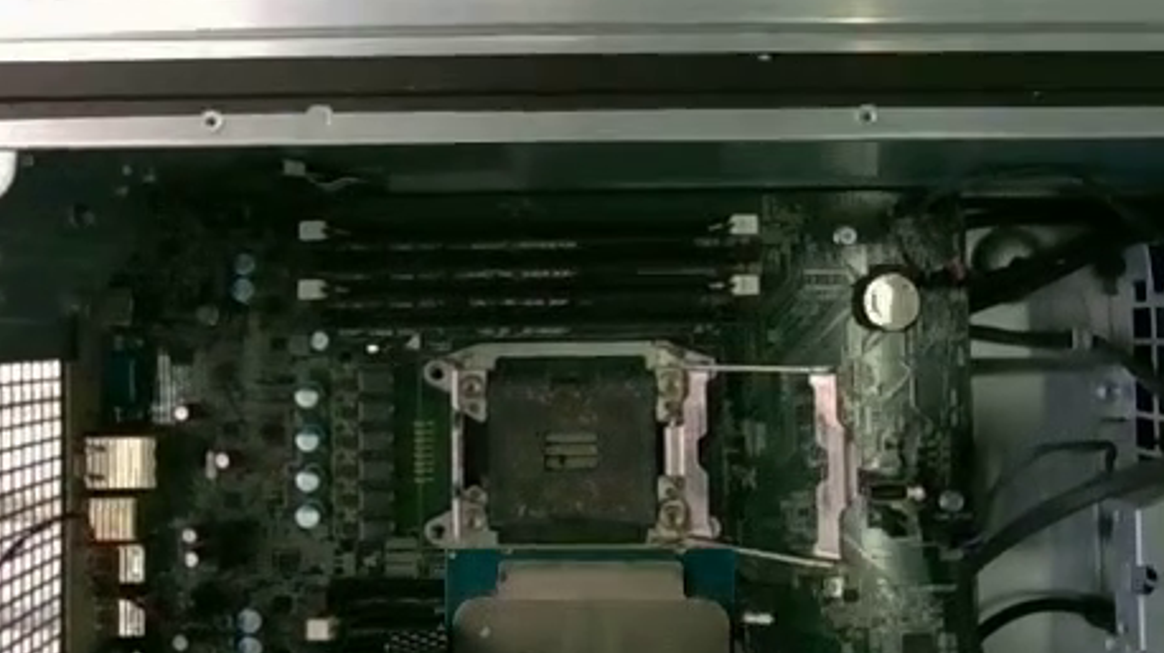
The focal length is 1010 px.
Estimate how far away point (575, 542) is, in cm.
35.1
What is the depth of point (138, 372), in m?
0.352
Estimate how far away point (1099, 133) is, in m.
0.212
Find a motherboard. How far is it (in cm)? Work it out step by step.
Pixel: (364, 384)
Endpoints: (87, 458), (964, 464)
Size in the image = sqrt((964 - 87)**2 + (464 - 458)**2) = 877 px
Physical size ~ 29.9 cm
Distance from the camera = focal length * physical size / size in the image = 1010 * 29.9 / 877 = 34.4 cm
